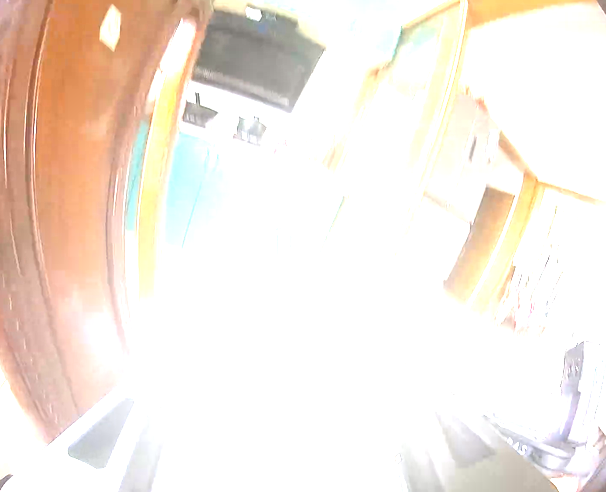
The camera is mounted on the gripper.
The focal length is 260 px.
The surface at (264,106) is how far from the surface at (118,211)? about 6.1 feet
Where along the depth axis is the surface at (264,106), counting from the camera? about 5.7 feet
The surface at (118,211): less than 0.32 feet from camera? no
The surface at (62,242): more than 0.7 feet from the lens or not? no
